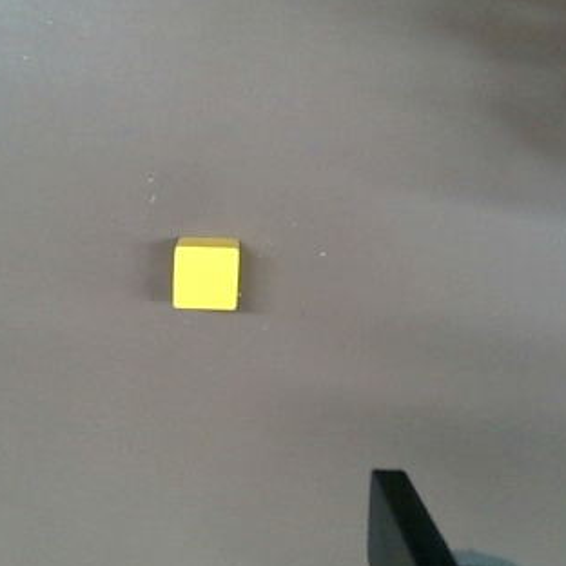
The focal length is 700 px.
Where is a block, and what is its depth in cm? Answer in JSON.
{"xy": [207, 276], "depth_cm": 53.8}
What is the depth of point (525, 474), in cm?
60.4
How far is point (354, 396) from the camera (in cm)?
59.7
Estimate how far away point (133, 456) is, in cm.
61.0
